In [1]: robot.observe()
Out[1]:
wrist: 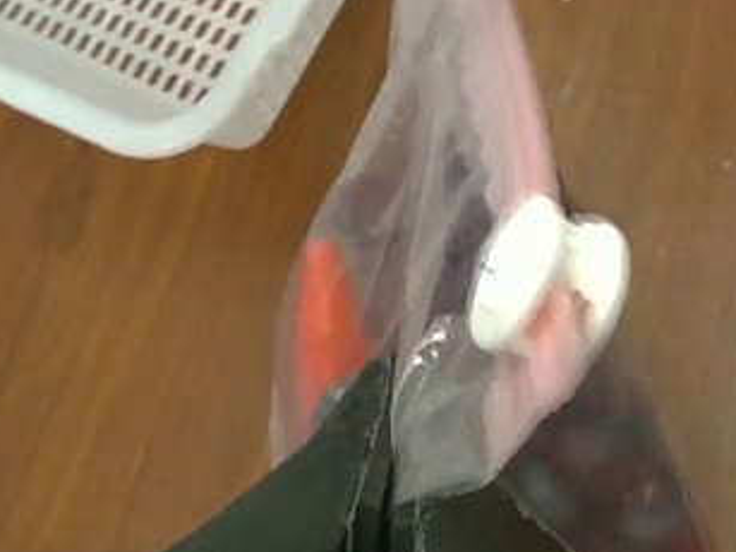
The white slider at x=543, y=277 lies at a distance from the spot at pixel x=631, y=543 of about 31.2 cm.
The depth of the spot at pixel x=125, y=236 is 46.0 cm.
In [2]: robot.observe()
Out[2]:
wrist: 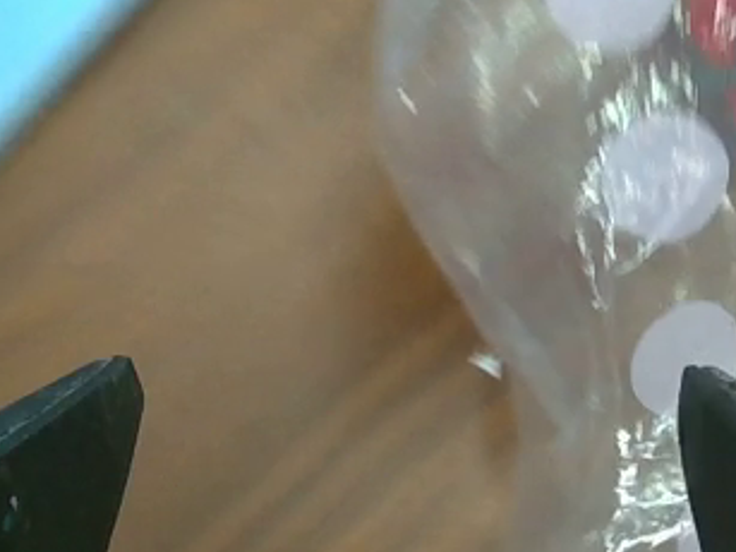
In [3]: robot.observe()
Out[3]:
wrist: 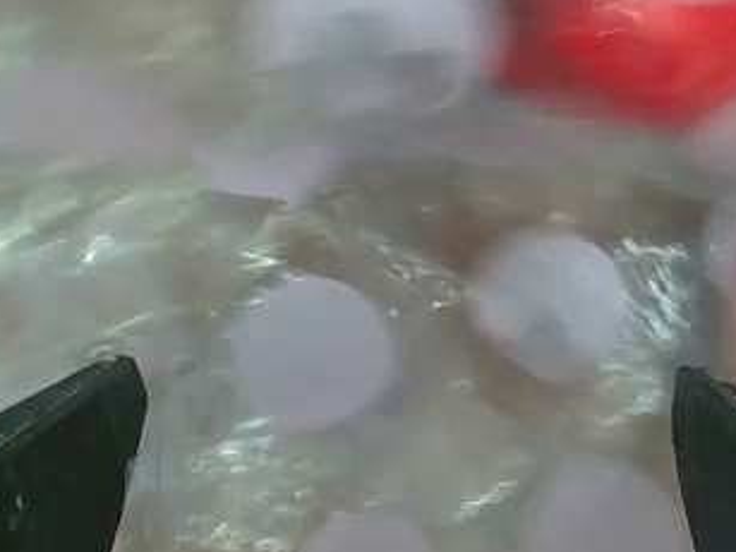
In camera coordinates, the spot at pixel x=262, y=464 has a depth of 15.3 cm.
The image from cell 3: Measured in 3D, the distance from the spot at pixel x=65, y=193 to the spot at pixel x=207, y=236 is 2.4 cm.
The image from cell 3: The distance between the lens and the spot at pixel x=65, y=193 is 15.7 cm.
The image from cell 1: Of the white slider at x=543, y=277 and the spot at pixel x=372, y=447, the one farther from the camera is the spot at pixel x=372, y=447.
